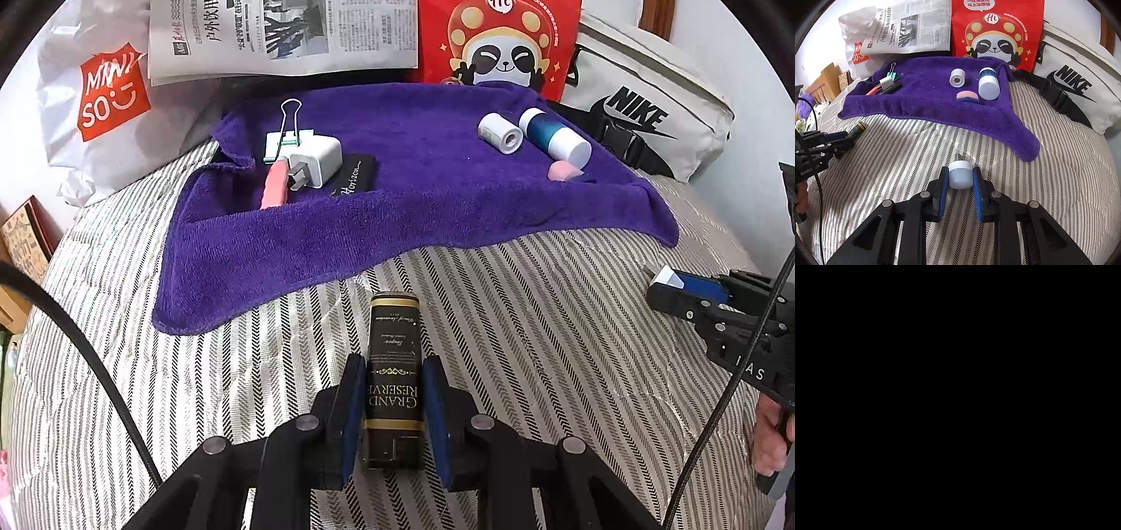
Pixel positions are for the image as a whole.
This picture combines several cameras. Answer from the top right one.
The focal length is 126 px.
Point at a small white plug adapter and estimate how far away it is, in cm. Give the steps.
Position in the image: (960, 175)
Opposite edges: (948, 170), (972, 172)
Size in the image = √((972 - 948)² + (172 - 170)²) = 24 px
Real size ≈ 2.2 cm
Distance from the camera = focal length × real size / size in the image = 126 × 2.2 / 24 = 11.6 cm
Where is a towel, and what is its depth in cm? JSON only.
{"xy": [925, 98], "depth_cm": 15.0}
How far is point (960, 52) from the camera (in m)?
0.28
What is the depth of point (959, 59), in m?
0.27
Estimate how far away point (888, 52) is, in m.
0.24
